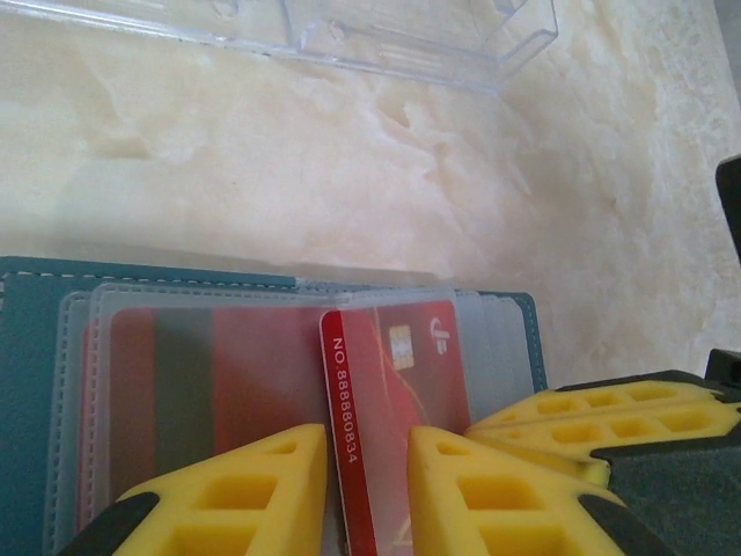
> how far left or right do the fingers have to go to be in line with the red credit card at [400, 372]
(Unit: millimeters)
8 millimetres to the right
> Along the gripper's pointing direction, how far is the fingertip plane from the red credit card at [400, 372] (millimeters)?
23 millimetres
